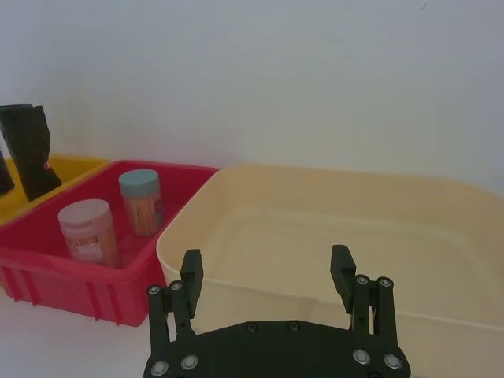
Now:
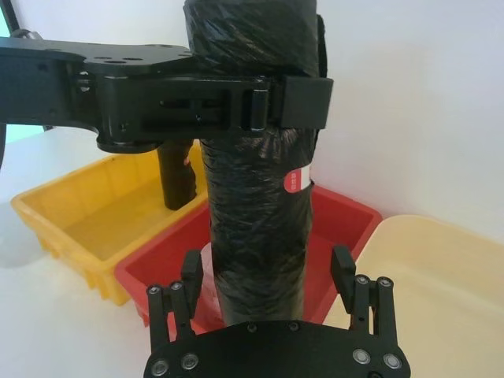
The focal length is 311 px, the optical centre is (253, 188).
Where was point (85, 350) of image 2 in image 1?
out of view
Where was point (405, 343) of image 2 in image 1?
[255, 254]
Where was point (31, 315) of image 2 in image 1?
out of view
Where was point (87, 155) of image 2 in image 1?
out of view
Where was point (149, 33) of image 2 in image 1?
out of view
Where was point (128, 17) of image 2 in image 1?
out of view
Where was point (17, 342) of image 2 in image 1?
out of view
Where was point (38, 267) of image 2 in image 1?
out of view
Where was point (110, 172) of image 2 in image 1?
out of view
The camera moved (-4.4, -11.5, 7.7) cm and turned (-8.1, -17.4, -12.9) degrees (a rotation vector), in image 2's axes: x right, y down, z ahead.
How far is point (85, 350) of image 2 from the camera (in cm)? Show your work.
In image 1: out of view, so can't triangulate
Depth by eye ~ 30.1 cm
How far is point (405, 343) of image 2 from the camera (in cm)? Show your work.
In image 1: (255, 254)
Lens distortion: small
Corrected for the turn = (255, 254) rotated by (8.1, 17.4, 12.9) degrees = (340, 221)
Parallax in y = 221 - 343 = -122 px
Pixels from centre = 221 - 188 = 33 px
Depth = (focal length * move down - pixels from centre * move ahead) / parallax = (311 * (-11.5) - 33 * 7.7) / (-122) = (-3576.5 - 254.1) / (-122) = -3830.6 / (-122) = 31.4 cm
